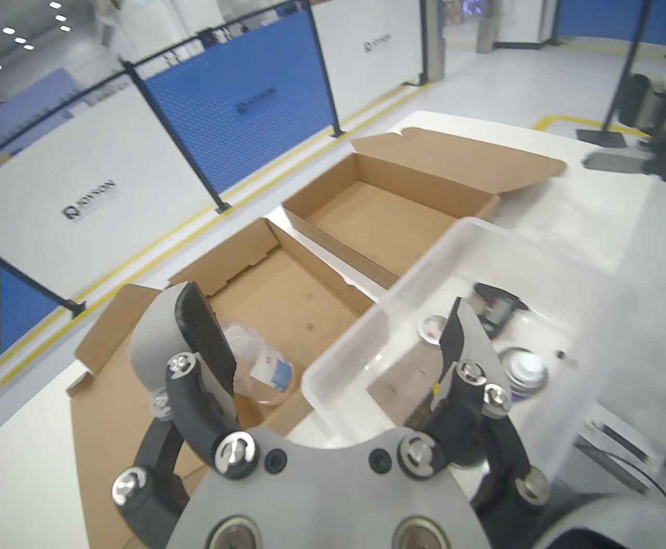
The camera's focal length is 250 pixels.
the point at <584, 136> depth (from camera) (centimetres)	158.7
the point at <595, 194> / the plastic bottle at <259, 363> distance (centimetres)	62.8
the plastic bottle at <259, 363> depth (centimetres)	27.4
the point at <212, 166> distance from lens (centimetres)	209.0
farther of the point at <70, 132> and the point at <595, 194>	point at <70, 132>
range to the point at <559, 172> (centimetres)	40.7
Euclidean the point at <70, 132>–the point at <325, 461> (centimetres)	238.3
